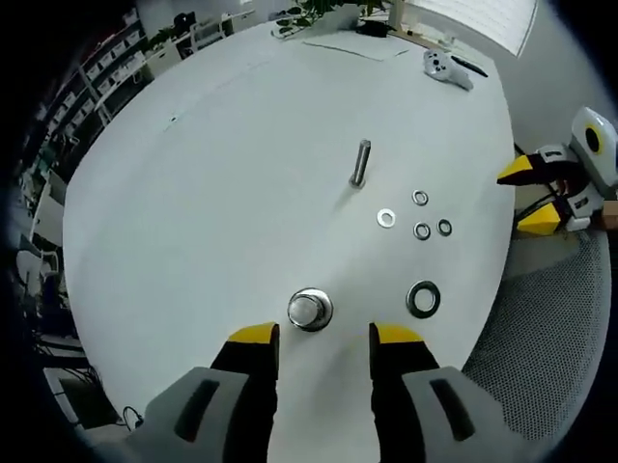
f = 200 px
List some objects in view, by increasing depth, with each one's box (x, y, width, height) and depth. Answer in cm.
metal washer: [406, 281, 35, 38], 16.5 cm
metal washer: [377, 208, 19, 21], 19.8 cm
silver metal bolt: [350, 139, 21, 49], 20.0 cm
metal washer: [412, 190, 17, 16], 20.4 cm

